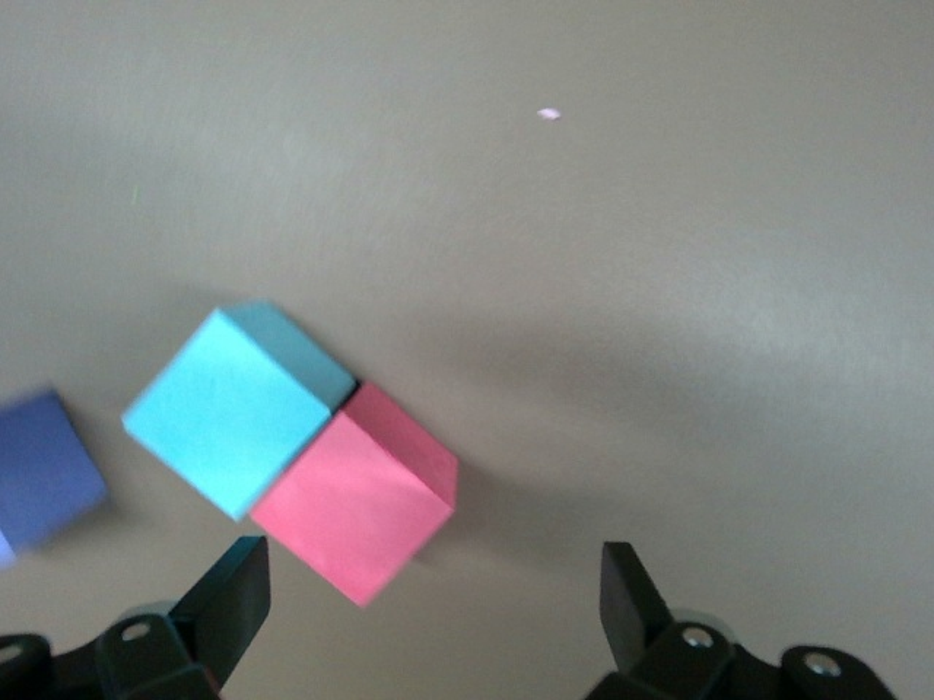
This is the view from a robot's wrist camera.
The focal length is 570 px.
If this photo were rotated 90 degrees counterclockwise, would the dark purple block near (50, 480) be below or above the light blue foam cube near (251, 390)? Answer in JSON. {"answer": "below"}
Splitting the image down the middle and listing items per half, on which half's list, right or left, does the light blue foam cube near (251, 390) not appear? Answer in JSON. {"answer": "right"}
